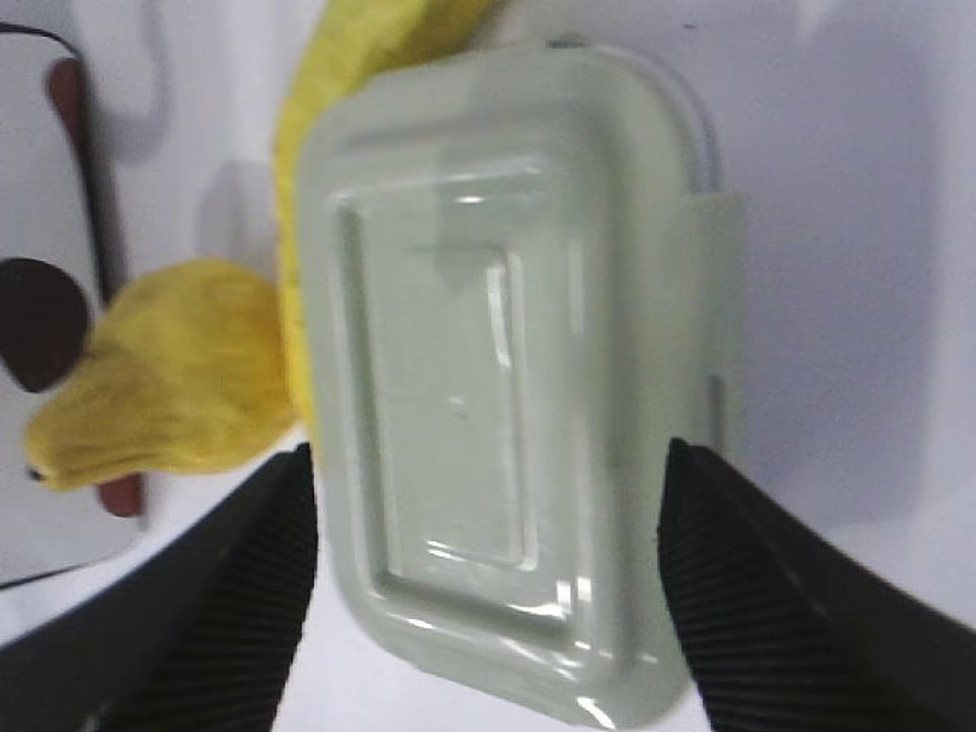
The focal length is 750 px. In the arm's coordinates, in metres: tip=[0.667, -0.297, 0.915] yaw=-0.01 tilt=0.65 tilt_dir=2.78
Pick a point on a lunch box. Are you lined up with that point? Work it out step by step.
Lunch box: pixel (511, 397)
Spot straight below the gripper: (593, 428)
Gap right in the picture ≈ -0.019 m
Gap up in the picture ≈ 0.004 m
Picture right, in the arm's axes = (cos(yaw), sin(yaw)) = (cos(-0.01), sin(-0.01)) = (1.000, -0.010)
Picture up, in the arm's axes = (-sin(yaw), cos(yaw)) = (0.010, 1.000)
Move = gap right × picture right + gap up × picture up = -0.019 × (1.000, -0.010) + 0.004 × (0.010, 1.000) = (-0.019, 0.004) m
Goal = tip + move = (0.667, -0.297) + (-0.019, 0.004) = (0.648, -0.293) m
Length of the move = √((-0.019)² + 0.004²) = 0.019 m
Lined up (within 0.02 m)? 0.019 < 0.02, so yes
